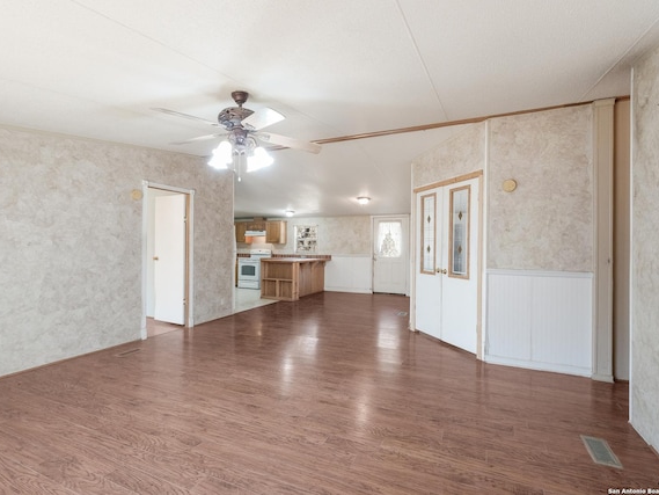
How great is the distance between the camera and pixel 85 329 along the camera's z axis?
12.2ft

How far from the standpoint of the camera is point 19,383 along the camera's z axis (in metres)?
2.97

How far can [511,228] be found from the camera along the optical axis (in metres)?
3.21

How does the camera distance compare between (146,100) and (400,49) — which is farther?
(146,100)

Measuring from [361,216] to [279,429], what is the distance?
6964mm

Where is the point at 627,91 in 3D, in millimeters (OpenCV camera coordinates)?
(2510, -1318, 2617)

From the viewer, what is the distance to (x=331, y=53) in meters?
2.05

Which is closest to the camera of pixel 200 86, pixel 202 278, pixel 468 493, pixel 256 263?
pixel 468 493

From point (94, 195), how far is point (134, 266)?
96cm

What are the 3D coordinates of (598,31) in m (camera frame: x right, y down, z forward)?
(1.56, -1.25, 1.80)

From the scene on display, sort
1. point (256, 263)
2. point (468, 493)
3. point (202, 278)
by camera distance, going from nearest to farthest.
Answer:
point (468, 493)
point (202, 278)
point (256, 263)

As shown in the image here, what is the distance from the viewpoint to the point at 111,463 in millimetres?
1852

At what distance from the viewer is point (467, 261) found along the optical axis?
3664mm

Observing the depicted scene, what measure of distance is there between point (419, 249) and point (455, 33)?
3.08 m

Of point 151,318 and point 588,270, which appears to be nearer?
point 588,270

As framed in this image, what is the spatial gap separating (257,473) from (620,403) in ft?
9.12

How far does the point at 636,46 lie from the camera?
1.94 metres

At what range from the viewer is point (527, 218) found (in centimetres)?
313

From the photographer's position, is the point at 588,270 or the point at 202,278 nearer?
the point at 588,270

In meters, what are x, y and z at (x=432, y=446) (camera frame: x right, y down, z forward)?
(0.64, 1.23, 1.95)

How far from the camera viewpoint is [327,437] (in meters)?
2.06

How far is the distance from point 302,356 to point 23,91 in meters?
3.38

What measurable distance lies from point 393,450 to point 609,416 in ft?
5.57
